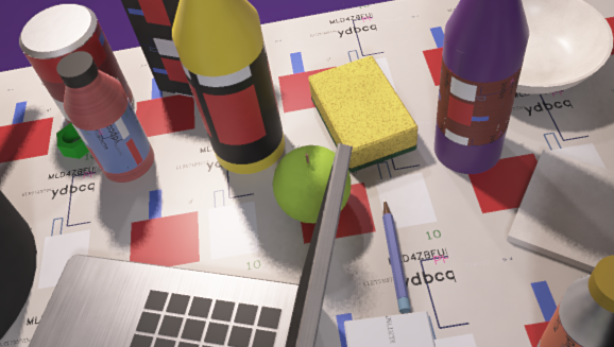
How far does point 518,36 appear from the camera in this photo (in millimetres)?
438

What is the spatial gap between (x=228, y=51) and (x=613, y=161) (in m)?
0.34

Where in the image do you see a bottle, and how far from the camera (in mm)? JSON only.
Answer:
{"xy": [595, 324], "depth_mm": 360}

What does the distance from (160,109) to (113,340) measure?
254 millimetres

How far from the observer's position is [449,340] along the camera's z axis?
466 mm

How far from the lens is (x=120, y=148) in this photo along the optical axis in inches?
21.70

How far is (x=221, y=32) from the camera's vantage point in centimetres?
45.2

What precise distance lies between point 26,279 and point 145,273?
4.14 inches

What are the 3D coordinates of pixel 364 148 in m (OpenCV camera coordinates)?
(0.051, -0.023, 0.544)

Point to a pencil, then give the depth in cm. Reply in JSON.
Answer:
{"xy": [395, 260], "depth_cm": 50.0}

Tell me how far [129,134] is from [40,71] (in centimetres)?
10.6

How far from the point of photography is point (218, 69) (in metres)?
0.47

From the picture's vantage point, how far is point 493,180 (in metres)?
0.55

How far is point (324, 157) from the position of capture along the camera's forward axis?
0.51m

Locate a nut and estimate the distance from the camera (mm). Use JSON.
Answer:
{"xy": [67, 145], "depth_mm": 601}

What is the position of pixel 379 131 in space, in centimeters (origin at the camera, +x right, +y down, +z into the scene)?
(6.4, -3.8, 55.0)

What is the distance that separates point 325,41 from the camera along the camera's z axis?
67.4 cm
